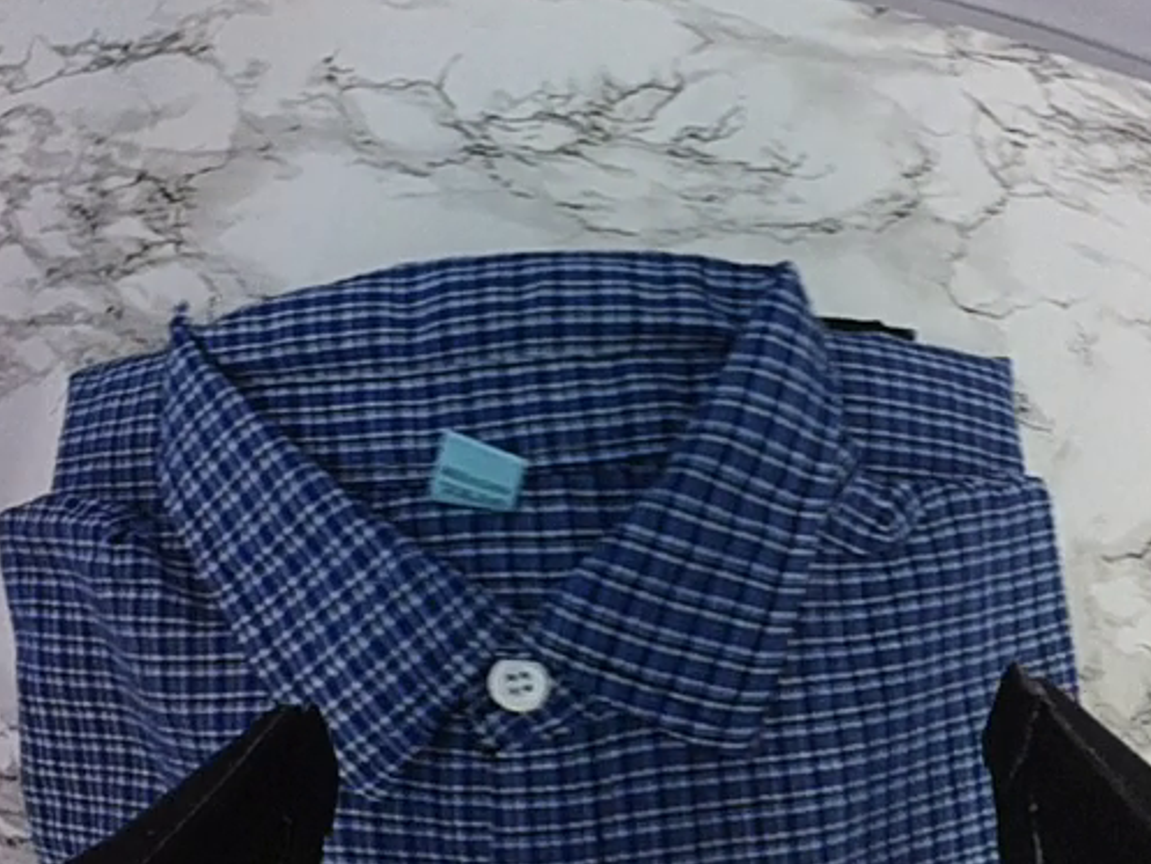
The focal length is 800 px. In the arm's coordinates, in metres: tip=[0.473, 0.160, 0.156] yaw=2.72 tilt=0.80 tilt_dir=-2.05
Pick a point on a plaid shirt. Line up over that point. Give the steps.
Plaid shirt: at (774, 561)
Spot straight below the gripper: (627, 708)
Gap right in the picture: about 0.032 m
Gap up in the picture: about 0.031 m
Picture right, in the arm's axes = (cos(yaw), sin(yaw)) = (cos(2.72), sin(2.72)) = (-0.912, 0.409)
Picture up, in the arm's axes = (-sin(yaw), cos(yaw)) = (-0.409, -0.912)
Move = gap right * picture right + gap up * picture up = 0.032 * (-0.912, 0.409) + 0.031 * (-0.409, -0.912) = (-0.042, -0.015) m
New position = tip + move = (0.473, 0.160) + (-0.042, -0.015) = (0.431, 0.145) m
Distance to move = sqrt((-0.042)^2 + (-0.015)^2) = 0.045 m
Lined up to begin with (within 0.02 m)? 0.045 >= 0.02, so no
